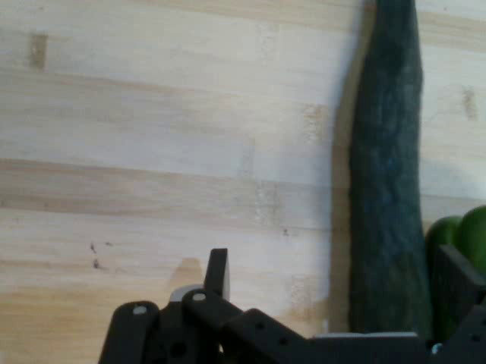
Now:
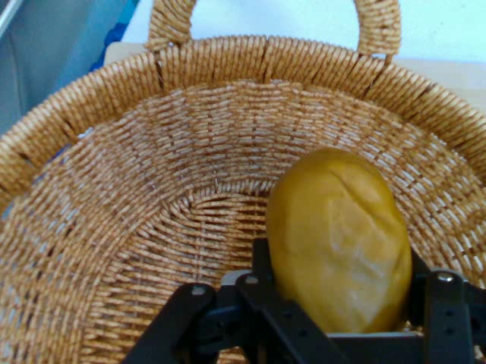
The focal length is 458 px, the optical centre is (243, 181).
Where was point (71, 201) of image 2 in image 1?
out of view
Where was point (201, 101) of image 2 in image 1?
out of view
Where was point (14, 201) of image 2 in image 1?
out of view
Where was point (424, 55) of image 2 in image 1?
out of view
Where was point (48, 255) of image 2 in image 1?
out of view
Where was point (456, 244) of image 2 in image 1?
out of view
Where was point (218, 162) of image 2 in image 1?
out of view
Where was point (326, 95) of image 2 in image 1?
out of view
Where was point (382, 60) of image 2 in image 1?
out of view
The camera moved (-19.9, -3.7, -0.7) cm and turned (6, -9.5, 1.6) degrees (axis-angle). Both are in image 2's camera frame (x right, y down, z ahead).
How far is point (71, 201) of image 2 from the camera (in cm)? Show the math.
Same point in image 1: out of view, so can't triangulate
Depth ≈ 22.2 cm
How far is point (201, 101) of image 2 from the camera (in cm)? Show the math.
Same point in image 1: out of view, so can't triangulate
Depth ≈ 22.3 cm
